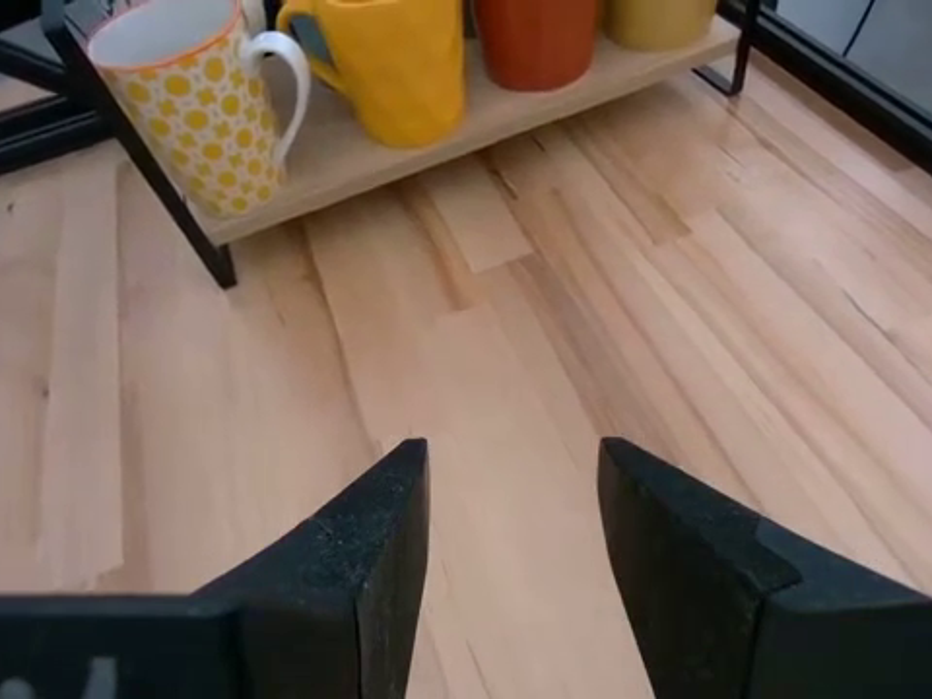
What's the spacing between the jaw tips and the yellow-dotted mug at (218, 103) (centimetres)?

approx. 31 centimeters

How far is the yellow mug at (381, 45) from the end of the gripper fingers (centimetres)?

approx. 32 centimeters

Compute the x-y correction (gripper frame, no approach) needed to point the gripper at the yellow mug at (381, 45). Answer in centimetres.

left: 6 centimeters, up: 9 centimeters

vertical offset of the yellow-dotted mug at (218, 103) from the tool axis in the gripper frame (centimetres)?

up: 6 centimeters

